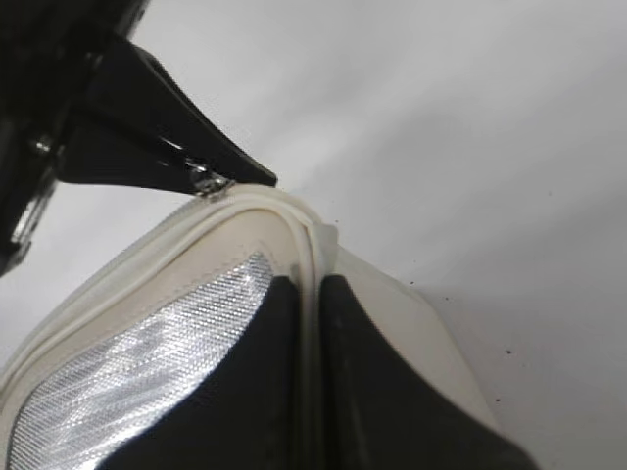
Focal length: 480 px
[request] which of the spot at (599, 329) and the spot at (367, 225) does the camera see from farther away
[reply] The spot at (367, 225)
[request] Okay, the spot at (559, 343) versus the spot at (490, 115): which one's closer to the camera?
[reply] The spot at (559, 343)
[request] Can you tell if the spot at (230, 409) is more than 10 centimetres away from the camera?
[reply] No
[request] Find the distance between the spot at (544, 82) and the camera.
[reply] Around 23.9 centimetres
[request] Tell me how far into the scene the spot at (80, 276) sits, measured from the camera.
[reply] Around 36.6 centimetres
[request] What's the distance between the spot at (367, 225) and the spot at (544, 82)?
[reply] Around 11.2 centimetres
